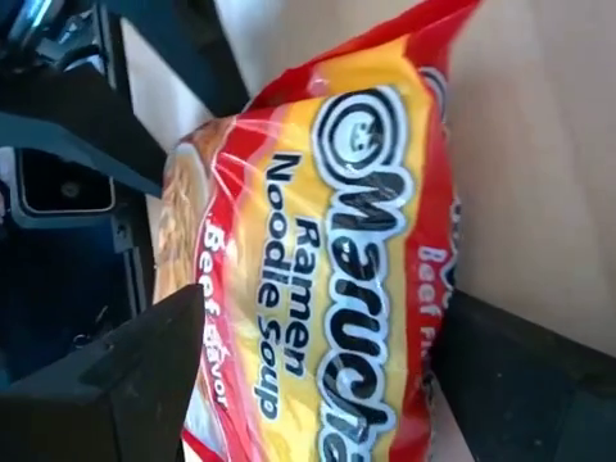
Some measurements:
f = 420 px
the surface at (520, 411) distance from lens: 3 in.
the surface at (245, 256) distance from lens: 4 in.
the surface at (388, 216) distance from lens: 3 in.
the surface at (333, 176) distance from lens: 3 in.
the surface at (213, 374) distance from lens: 5 in.
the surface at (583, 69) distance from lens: 3 in.
